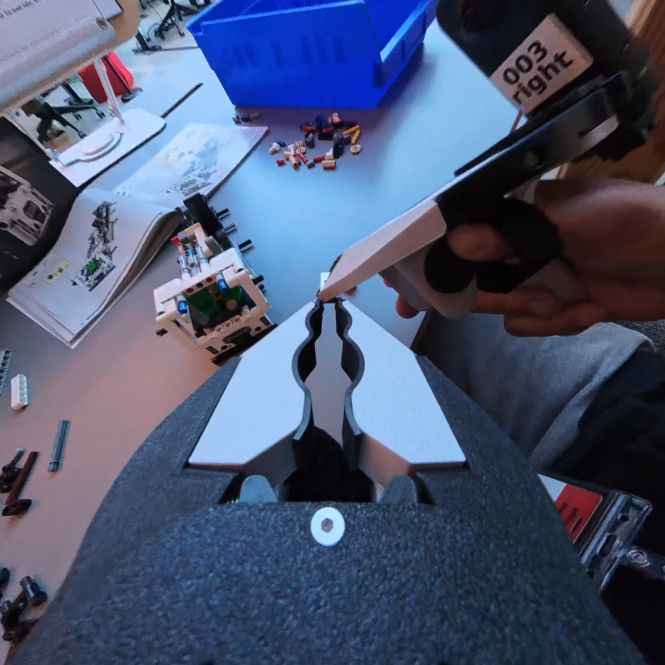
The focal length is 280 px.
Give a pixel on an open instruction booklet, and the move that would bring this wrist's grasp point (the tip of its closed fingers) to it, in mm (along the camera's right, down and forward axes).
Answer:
[90,259], offset (-300, -76, 193)

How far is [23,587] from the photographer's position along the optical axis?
0.614 feet

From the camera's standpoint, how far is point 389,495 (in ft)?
0.189

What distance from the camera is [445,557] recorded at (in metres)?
0.046

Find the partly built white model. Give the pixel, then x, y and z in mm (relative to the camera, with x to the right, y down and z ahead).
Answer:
(212, 306), at (-100, -22, 233)

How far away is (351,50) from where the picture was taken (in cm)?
32.4

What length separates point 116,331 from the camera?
290 millimetres

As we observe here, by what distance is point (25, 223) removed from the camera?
359 mm

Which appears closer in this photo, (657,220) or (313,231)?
(657,220)

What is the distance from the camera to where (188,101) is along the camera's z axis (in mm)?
532

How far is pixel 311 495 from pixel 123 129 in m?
0.711

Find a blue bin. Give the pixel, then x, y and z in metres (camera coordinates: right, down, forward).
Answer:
(309, 54), at (-0.028, -0.347, 0.348)

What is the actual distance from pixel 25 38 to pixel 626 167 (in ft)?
3.354

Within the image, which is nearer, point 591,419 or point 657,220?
point 657,220

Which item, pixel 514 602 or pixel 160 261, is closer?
pixel 514 602

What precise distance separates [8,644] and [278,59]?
61.0cm

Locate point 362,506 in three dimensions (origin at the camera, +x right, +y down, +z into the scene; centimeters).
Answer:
(0.6, 3.3, 5.3)

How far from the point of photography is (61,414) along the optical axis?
0.256m

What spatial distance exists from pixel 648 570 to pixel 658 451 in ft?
0.280

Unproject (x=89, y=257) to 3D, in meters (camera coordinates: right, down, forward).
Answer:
(-0.302, -0.093, 0.347)
